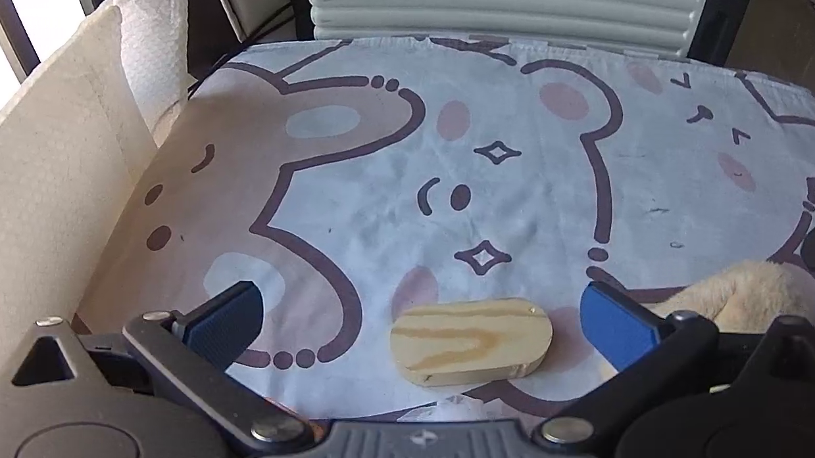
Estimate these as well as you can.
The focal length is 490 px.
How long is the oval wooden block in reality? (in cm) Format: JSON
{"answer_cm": 9.3}

